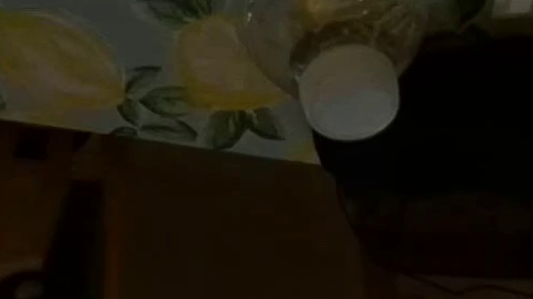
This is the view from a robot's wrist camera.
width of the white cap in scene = 1.0 inches.
